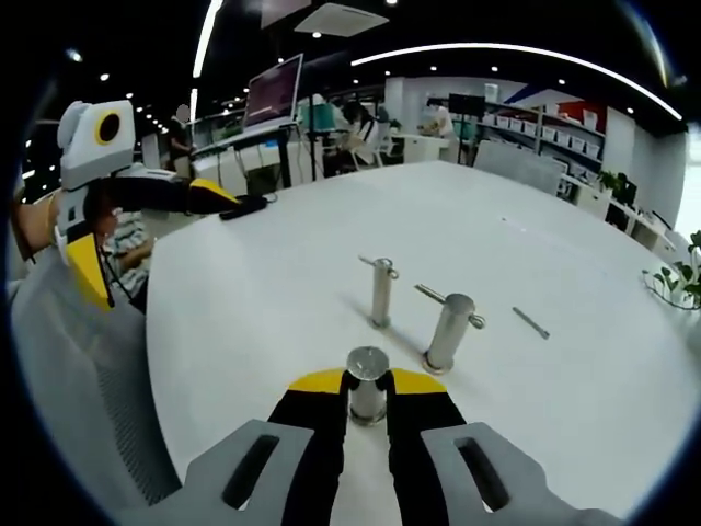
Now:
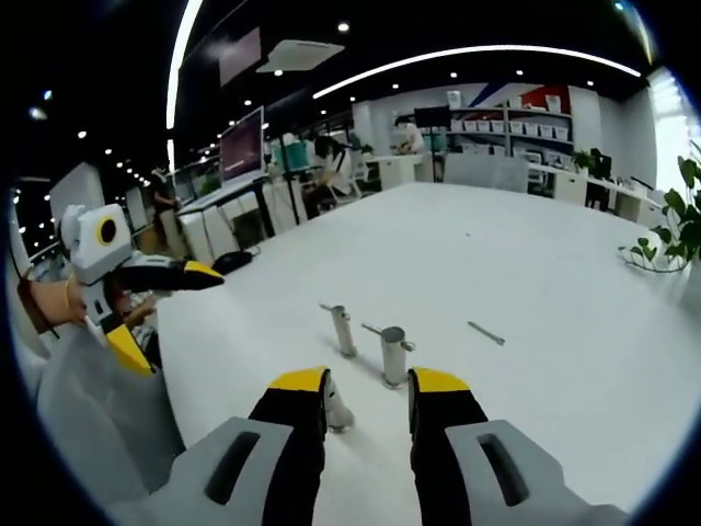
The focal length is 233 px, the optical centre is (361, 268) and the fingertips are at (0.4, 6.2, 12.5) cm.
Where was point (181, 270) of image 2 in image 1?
[186, 185]
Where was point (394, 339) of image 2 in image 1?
[460, 309]
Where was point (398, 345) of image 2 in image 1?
[463, 318]
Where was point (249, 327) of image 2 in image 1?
[256, 274]
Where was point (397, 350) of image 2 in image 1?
[458, 324]
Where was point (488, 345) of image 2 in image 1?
[531, 335]
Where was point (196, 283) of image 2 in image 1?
[201, 203]
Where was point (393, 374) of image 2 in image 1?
[440, 354]
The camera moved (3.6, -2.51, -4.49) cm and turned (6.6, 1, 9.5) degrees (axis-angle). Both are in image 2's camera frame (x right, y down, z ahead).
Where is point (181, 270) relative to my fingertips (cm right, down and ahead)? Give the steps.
Same point in image 1: (186, 185)
Lens distortion: too large to triangulate
Estimated depth ≈ 19.0 cm
Right of the camera ≈ -18.8 cm
Down from the camera ≈ 0.2 cm
From the fingertips = (right, down, depth) - fingertips = (-18.8, 0.2, 19.0) - (0.4, 6.2, 12.5) = (-19.2, -6.0, 6.5) cm
Between the fingers? no
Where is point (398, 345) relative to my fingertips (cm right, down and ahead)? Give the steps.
Same point in image 1: (463, 318)
Lens distortion: too large to triangulate
Estimated depth ≈ 16.6 cm
Right of the camera ≈ 2.8 cm
Down from the camera ≈ 5.8 cm
From the fingertips = (right, down, depth) - fingertips = (2.8, 5.8, 16.6) - (0.4, 6.2, 12.5) = (2.4, -0.4, 4.1) cm
Between the fingers? no
